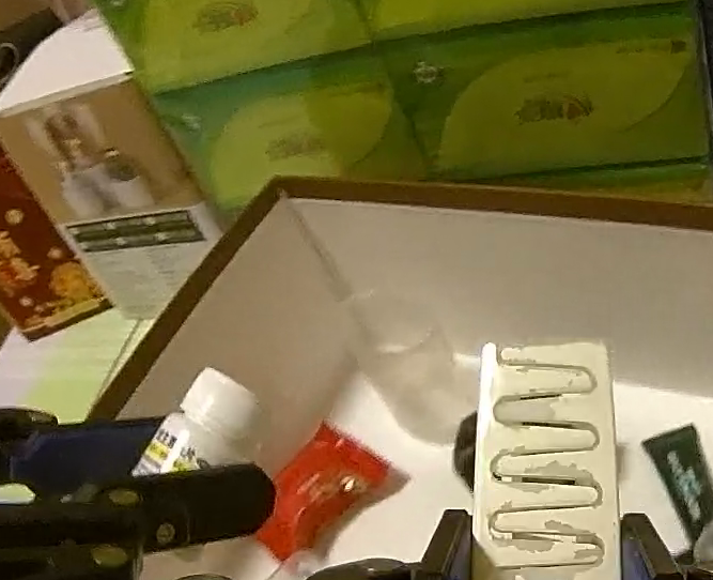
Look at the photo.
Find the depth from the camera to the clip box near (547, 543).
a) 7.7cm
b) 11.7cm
b

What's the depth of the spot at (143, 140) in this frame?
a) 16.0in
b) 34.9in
a

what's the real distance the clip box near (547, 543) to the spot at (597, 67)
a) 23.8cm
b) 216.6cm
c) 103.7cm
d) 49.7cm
a

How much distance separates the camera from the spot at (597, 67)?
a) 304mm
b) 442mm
a

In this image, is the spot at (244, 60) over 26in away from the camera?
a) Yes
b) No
b

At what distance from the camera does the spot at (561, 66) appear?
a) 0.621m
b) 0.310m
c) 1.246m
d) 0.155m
b

